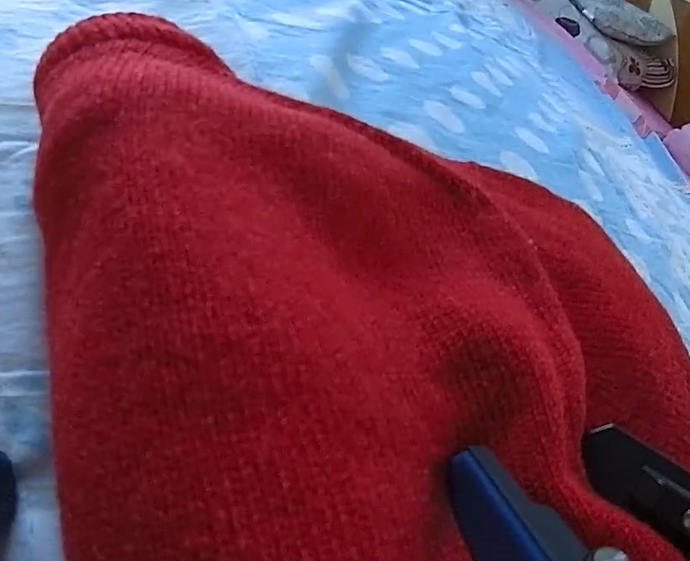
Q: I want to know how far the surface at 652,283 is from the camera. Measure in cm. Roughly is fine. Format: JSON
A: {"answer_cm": 34}
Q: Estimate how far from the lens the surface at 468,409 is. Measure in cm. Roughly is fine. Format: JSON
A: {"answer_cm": 12}
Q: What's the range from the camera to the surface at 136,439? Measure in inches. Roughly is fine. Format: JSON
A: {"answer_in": 3}
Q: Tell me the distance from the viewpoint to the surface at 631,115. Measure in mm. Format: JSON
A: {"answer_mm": 738}
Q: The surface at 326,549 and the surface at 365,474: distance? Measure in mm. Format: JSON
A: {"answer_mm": 17}
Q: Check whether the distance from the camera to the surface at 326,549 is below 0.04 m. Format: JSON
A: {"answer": false}
